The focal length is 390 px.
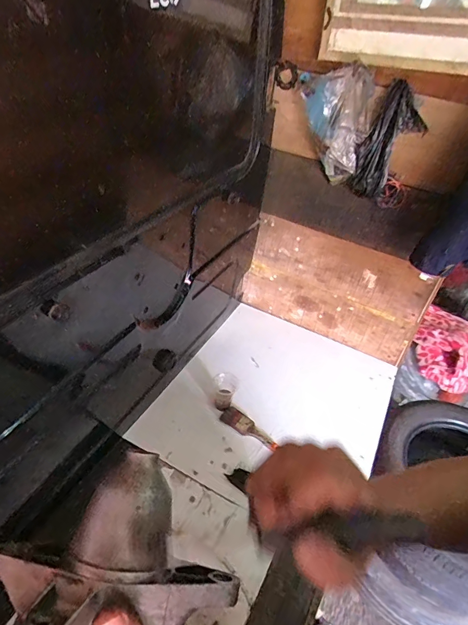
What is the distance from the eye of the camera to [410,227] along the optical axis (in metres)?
0.991

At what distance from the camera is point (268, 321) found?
4.339 ft

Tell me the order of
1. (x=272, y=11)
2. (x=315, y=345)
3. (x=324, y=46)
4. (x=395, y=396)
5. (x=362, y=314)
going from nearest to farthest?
(x=272, y=11)
(x=324, y=46)
(x=362, y=314)
(x=315, y=345)
(x=395, y=396)

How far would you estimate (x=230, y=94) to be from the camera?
963 millimetres

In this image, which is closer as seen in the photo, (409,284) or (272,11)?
(272,11)

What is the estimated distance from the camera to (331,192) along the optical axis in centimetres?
100.1

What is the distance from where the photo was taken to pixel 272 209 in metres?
1.162

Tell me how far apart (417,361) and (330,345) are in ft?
2.603

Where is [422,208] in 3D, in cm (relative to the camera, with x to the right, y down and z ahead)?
(44.7, -24.6, 91.6)

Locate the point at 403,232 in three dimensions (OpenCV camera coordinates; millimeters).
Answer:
(449, -211, 1021)

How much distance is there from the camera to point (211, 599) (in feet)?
0.718

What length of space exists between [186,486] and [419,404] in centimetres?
83.5

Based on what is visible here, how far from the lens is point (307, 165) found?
3.284 ft

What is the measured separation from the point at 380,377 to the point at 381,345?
0.322ft

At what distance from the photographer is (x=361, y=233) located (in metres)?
1.090

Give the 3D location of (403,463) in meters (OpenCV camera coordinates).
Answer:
(0.547, 0.486, 1.247)

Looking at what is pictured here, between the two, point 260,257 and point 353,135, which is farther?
point 260,257

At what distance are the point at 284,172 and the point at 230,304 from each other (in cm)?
46.7

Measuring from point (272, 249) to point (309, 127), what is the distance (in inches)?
13.95

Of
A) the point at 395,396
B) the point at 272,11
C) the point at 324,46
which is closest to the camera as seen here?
the point at 272,11

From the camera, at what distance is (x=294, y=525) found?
211 mm

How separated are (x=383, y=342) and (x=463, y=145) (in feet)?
1.990
